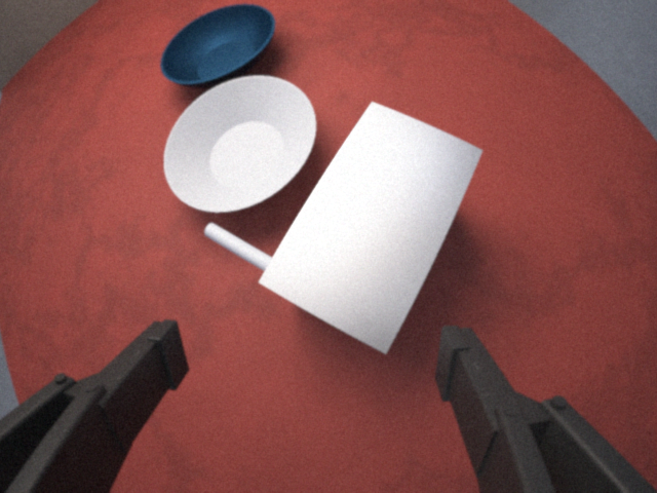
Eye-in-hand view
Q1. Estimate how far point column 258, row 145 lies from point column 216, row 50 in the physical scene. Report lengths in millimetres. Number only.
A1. 158

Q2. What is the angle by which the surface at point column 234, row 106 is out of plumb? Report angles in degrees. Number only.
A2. 48

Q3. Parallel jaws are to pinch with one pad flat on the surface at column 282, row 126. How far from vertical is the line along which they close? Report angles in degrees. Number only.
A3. 41

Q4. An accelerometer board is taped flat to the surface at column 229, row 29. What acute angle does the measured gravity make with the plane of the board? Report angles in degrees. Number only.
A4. 45

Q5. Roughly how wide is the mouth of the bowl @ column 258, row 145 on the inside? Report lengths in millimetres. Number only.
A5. 123

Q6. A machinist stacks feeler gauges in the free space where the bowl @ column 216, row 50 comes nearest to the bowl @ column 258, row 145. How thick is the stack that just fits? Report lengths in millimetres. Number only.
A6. 10

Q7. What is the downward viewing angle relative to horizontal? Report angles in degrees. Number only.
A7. 73

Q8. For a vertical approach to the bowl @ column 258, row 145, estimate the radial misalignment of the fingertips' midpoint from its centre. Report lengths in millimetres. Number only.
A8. 168

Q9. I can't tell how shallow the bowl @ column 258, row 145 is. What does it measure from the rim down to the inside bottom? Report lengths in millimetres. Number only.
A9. 26

